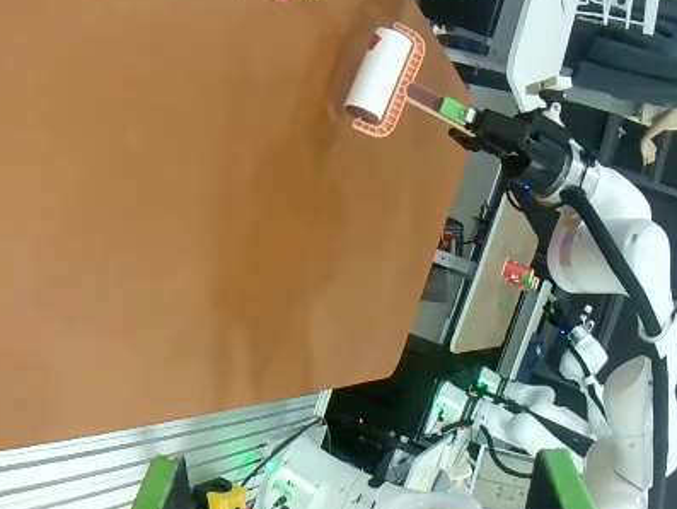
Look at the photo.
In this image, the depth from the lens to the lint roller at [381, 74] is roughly 67.2 centimeters.
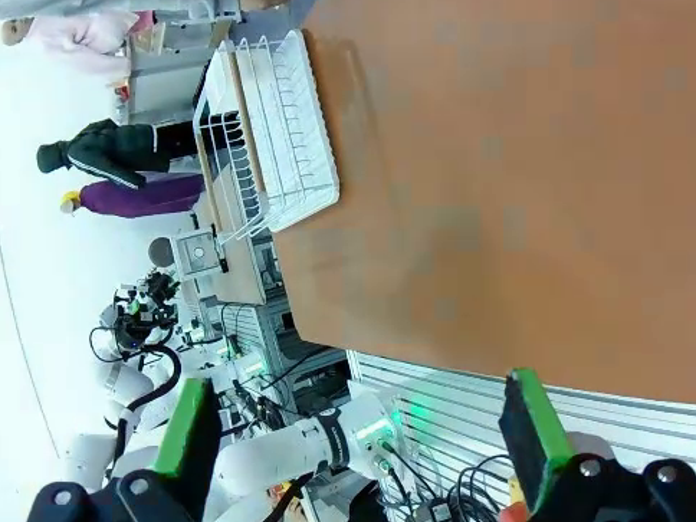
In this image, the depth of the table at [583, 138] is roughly 40.2 centimeters.
